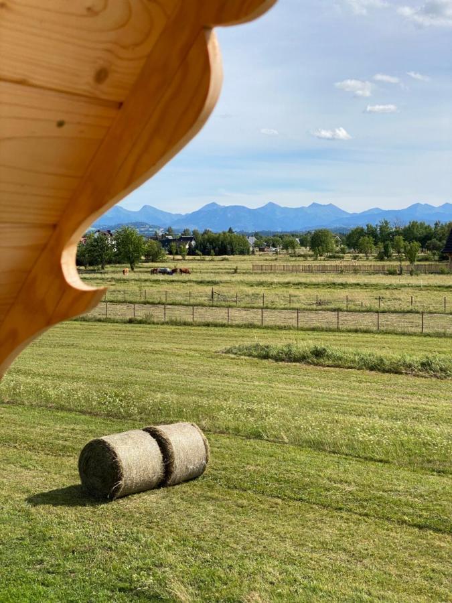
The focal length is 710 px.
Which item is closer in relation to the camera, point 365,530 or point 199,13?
point 199,13

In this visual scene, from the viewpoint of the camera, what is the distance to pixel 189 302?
45594mm

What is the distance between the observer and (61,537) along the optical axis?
9.98 meters

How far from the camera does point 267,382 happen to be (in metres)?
21.8

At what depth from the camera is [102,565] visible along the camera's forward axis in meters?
9.16

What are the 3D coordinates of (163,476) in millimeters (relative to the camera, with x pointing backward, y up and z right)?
(-11945, -2950, -1065)

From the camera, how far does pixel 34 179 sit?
1.85 metres

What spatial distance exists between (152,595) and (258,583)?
1315 mm

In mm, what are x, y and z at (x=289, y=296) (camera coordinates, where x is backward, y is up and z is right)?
(-51312, 365, 4622)

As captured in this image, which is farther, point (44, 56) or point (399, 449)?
point (399, 449)

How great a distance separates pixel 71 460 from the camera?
44.6ft

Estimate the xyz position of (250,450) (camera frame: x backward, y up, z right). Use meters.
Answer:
(-14.38, -3.03, 0.49)

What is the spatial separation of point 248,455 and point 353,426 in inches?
126

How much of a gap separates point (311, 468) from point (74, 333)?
2161 centimetres

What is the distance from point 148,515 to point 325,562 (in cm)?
293

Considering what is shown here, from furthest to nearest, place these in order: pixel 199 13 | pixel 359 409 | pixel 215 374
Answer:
pixel 215 374 → pixel 359 409 → pixel 199 13

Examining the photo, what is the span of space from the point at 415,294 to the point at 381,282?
13.0 meters

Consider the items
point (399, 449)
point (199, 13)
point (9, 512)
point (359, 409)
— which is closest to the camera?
point (199, 13)

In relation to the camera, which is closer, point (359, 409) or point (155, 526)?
point (155, 526)

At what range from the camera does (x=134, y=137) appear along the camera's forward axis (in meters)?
1.84

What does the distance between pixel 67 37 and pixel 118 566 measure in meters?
8.47

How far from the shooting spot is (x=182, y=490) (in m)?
12.0

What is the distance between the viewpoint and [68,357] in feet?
85.3
